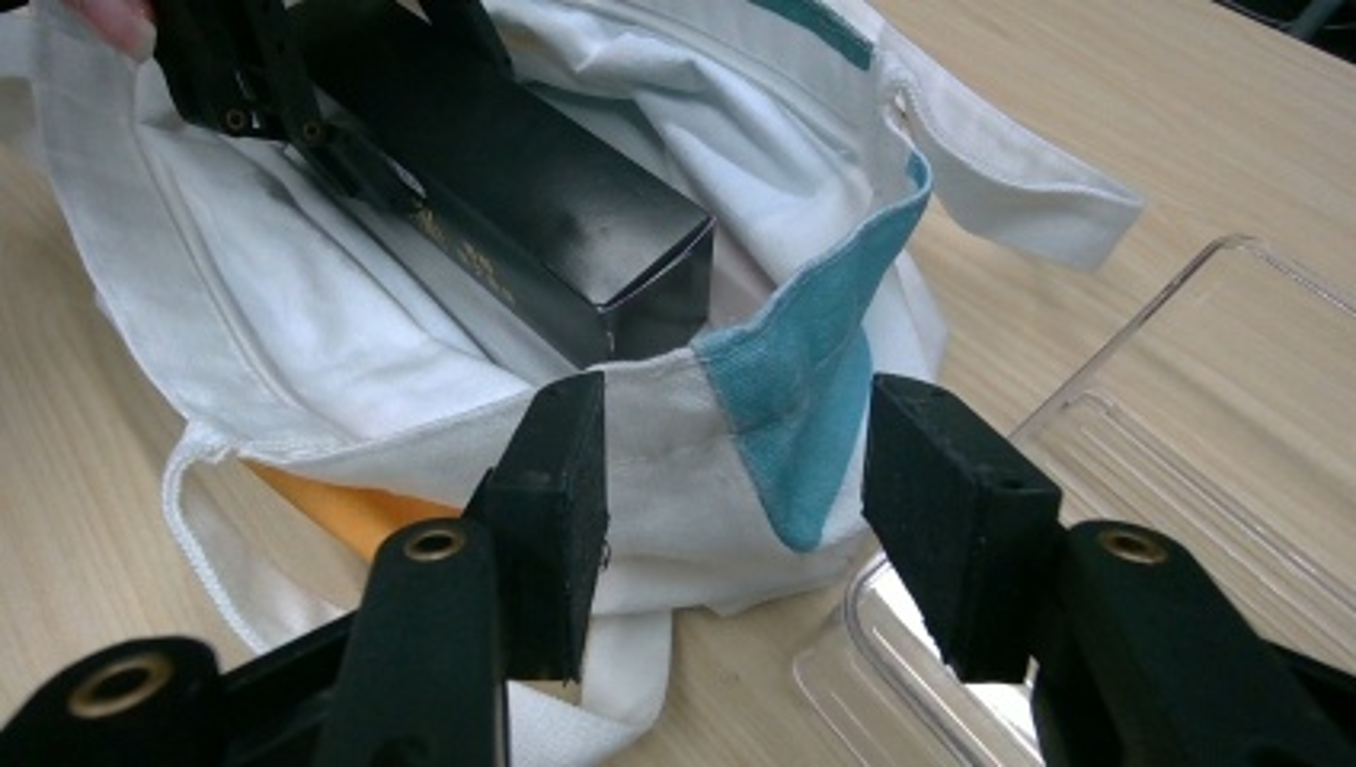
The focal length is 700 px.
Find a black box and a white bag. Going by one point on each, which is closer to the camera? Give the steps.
Black box: at (570, 231), depth ≈ 20.5 cm
White bag: at (769, 100), depth ≈ 23.6 cm
Depths: 20.5 < 23.6
Answer: black box
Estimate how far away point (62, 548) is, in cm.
20.9
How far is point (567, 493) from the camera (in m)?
0.071
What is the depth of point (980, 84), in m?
0.337
